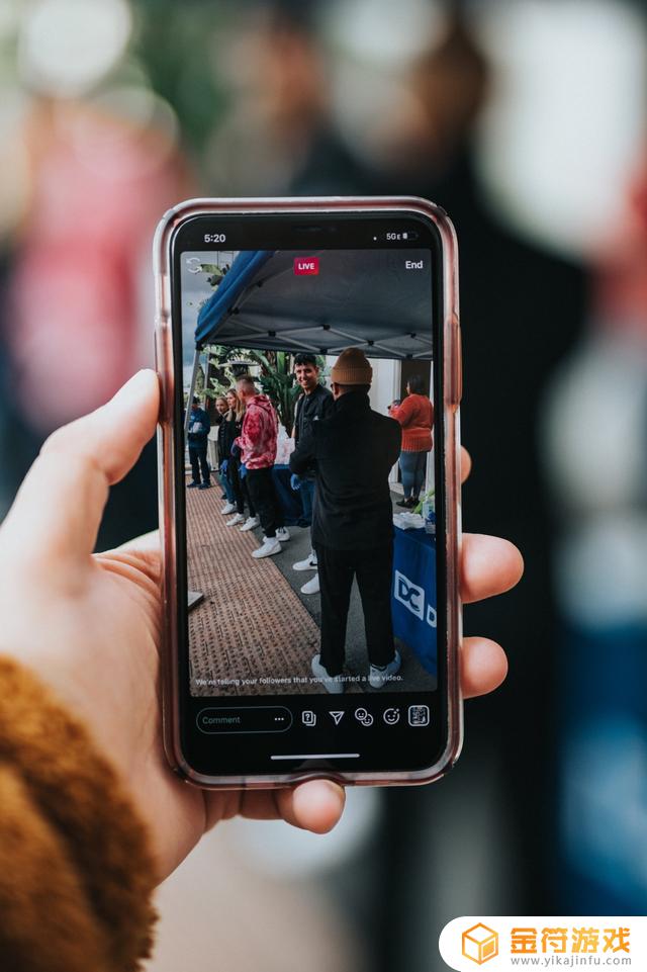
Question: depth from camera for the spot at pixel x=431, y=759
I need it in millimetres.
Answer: Its depth is about 218mm.

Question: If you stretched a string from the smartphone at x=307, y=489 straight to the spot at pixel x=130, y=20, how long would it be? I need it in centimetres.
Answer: They're about 19.8cm apart.

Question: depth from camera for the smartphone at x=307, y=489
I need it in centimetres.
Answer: Close to 22.1cm.

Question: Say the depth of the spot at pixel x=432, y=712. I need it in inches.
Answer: Roughly 8.7in from the viewpoint.

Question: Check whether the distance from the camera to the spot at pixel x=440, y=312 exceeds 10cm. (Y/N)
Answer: Y.

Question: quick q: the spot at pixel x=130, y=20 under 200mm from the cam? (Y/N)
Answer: N.

